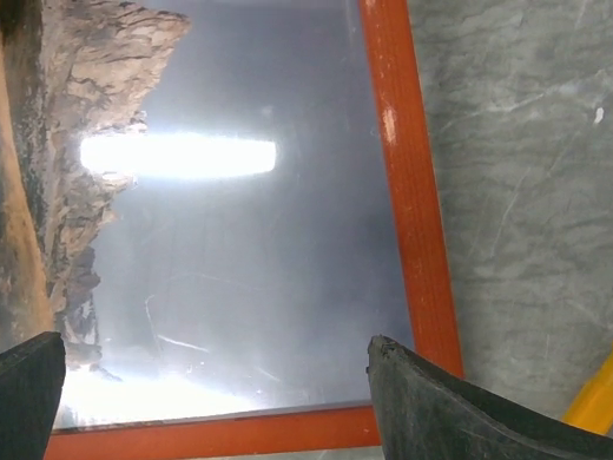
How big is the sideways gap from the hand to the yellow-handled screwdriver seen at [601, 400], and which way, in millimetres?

Right 176 mm

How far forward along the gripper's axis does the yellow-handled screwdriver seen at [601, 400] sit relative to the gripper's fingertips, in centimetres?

2.8 cm

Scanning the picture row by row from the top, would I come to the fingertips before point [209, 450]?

Yes

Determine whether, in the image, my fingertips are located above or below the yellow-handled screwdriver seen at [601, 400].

Above

